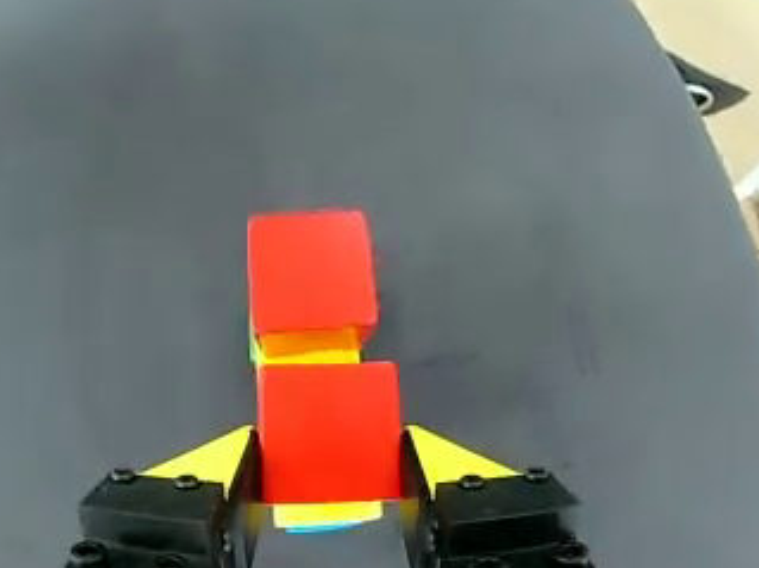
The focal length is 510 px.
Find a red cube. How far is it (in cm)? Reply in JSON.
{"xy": [329, 417], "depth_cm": 10.1}
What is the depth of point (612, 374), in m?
0.235
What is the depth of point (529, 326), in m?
0.242
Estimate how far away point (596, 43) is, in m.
0.335
